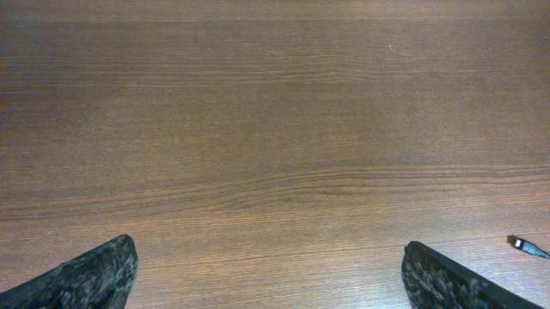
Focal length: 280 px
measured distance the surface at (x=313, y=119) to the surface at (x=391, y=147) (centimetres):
11.8
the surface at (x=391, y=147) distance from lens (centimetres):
39.4
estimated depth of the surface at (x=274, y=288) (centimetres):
33.7
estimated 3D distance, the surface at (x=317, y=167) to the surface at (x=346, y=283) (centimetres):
15.0
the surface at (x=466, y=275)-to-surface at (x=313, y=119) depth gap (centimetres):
32.2
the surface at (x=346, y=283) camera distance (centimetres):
34.7
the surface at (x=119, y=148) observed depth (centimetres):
35.7
